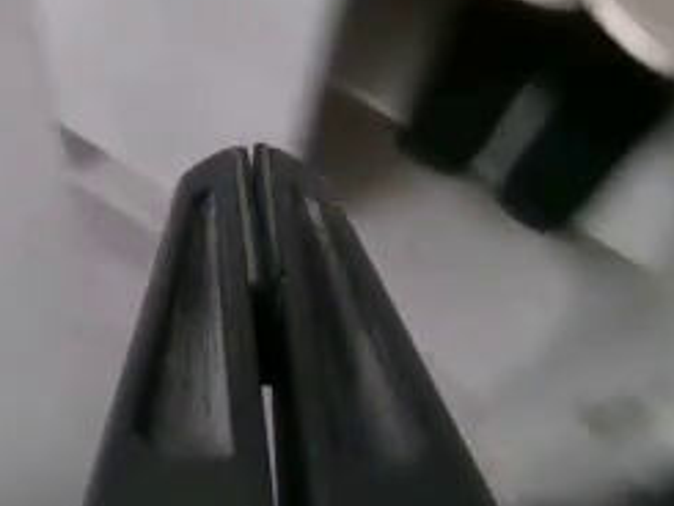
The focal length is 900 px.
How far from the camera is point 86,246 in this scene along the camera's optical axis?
1.024 metres

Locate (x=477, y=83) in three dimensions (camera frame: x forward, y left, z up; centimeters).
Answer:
(74.3, -10.7, 13.6)

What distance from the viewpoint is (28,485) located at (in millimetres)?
969

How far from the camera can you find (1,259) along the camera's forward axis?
1019 mm

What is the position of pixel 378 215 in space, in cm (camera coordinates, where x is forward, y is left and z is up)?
(92.8, -3.6, 3.8)

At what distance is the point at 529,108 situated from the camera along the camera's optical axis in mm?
737

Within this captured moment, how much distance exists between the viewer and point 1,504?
0.962 m

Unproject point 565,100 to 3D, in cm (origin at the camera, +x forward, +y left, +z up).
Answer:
(73.4, -17.1, 11.9)

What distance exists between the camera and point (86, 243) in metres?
1.025

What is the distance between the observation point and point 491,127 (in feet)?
2.409

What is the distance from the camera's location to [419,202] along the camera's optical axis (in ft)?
3.026

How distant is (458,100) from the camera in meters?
0.740
